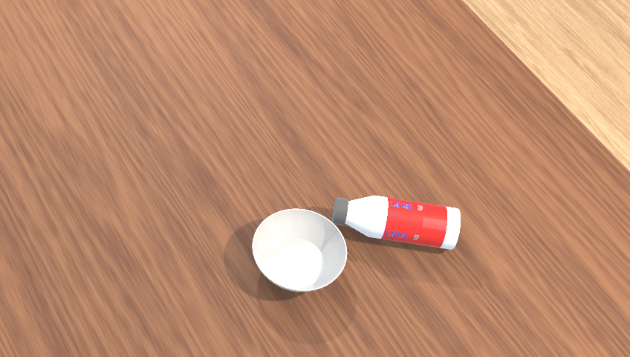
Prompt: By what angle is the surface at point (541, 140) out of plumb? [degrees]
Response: 90

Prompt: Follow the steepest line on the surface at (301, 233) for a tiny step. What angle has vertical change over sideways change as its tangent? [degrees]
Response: 49

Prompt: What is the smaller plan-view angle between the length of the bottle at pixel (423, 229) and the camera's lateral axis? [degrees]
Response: 4

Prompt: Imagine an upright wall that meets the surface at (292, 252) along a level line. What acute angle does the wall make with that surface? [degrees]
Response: 90

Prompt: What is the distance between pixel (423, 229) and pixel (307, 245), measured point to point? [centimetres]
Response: 13.0

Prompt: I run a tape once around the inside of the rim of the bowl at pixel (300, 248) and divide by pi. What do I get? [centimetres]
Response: 10.0

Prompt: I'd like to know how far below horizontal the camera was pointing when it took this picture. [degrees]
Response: 52

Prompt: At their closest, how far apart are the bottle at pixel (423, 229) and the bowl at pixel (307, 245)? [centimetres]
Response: 1.0

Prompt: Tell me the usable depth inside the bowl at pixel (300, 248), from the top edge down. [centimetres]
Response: 2.9

